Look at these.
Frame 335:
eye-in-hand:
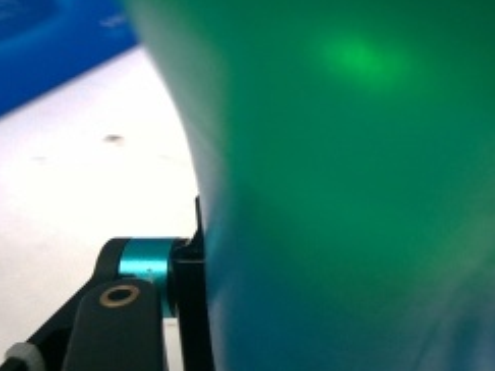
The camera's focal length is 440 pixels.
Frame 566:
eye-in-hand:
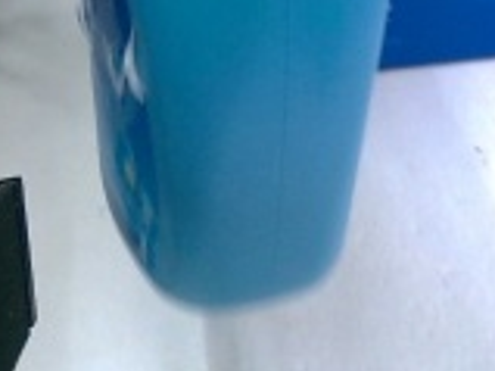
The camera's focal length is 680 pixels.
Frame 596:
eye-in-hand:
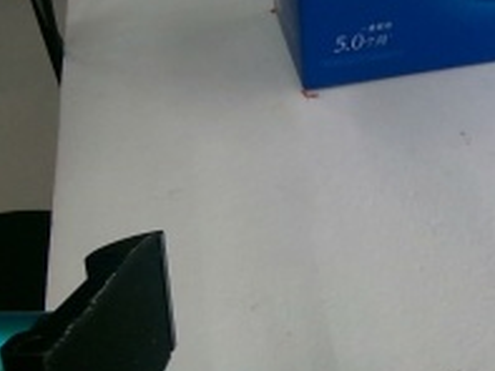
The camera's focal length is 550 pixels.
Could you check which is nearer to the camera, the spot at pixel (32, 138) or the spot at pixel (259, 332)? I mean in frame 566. That's the spot at pixel (259, 332).
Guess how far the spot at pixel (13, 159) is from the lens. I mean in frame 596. It's about 144.2 cm away.
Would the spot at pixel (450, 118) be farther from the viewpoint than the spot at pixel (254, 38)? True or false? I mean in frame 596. false
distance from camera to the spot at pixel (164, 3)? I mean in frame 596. 41.0 cm.
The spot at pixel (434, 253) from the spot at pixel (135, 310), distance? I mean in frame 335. About 4.6 cm apart.
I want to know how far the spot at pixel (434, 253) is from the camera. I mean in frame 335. About 5.1 cm.
